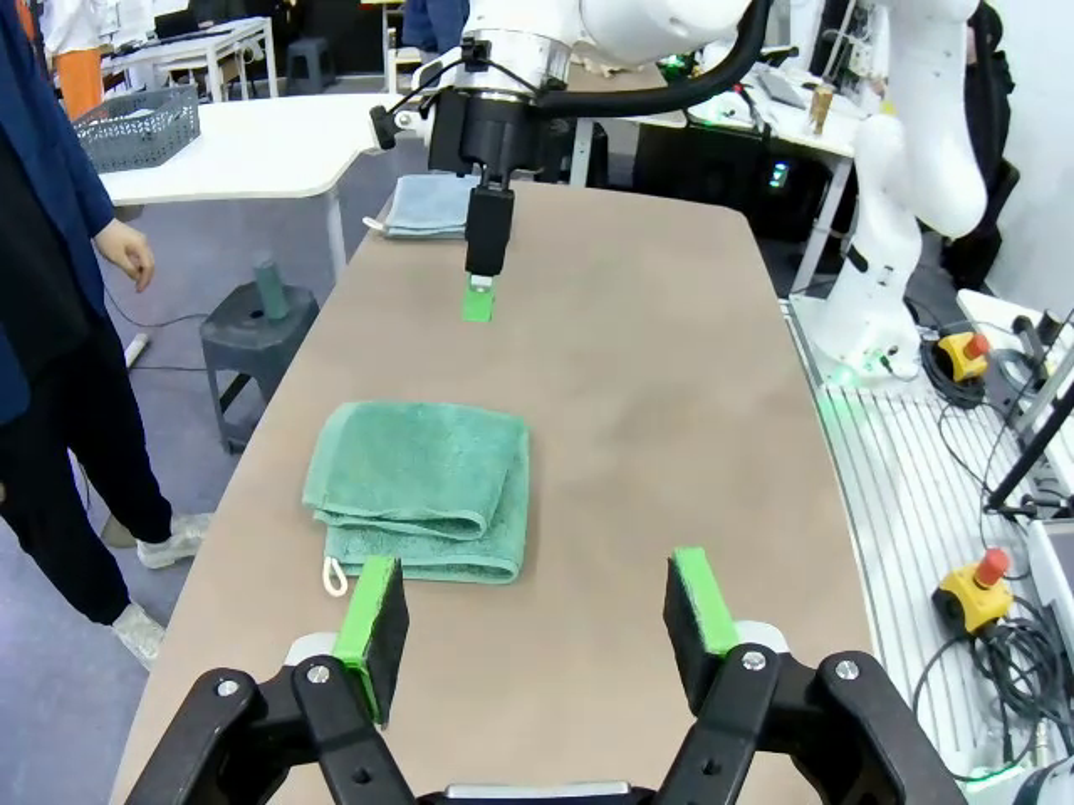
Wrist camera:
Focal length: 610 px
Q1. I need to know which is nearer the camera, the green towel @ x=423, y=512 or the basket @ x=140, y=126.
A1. the green towel

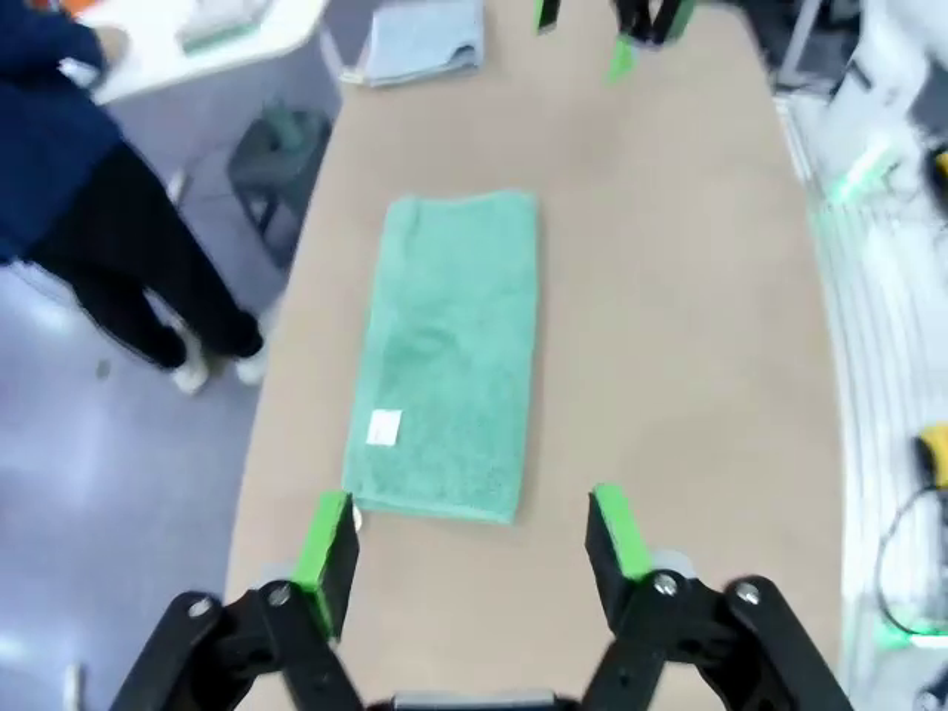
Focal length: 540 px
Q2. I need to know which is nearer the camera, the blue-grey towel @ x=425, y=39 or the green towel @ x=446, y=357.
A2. the green towel

